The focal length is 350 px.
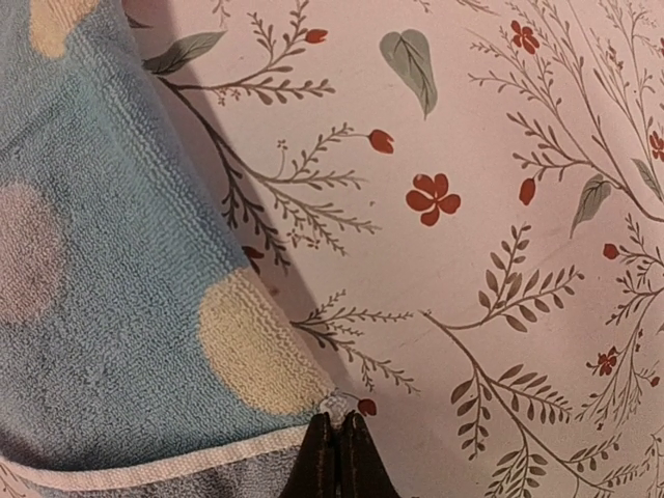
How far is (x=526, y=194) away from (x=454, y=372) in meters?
0.065

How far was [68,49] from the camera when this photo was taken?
80 mm

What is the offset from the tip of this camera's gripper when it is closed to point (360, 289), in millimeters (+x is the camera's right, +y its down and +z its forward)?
(6, -40, 10)

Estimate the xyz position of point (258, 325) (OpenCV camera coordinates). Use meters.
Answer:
(-0.020, 0.021, 0.091)

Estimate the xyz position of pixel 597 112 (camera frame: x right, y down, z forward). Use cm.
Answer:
(11.0, -5.6, 11.2)

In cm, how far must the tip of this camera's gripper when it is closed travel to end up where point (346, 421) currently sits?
1.0

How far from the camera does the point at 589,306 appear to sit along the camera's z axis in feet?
0.367

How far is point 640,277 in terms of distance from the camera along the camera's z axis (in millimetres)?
115

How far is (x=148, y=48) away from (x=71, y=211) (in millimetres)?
60

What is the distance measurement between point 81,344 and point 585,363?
0.589 ft

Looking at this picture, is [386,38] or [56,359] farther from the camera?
[386,38]

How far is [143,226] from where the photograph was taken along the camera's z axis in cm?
8.7

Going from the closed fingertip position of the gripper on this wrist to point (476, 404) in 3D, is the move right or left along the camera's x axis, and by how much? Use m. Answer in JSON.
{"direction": "right", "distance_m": 0.048}

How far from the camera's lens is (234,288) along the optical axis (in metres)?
0.090

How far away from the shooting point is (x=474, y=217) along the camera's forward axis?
0.106 m

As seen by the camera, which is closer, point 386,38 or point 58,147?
point 58,147

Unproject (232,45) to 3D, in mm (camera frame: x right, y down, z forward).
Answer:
(-33, -65, 99)

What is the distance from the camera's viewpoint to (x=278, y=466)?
93 mm

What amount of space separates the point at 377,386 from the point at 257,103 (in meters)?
0.094

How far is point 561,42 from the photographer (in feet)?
0.363

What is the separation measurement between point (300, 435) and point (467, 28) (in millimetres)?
147

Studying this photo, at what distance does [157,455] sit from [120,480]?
0.018 metres

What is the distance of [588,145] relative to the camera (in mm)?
112

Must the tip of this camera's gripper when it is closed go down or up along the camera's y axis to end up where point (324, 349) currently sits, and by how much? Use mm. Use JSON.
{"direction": "up", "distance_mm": 22}
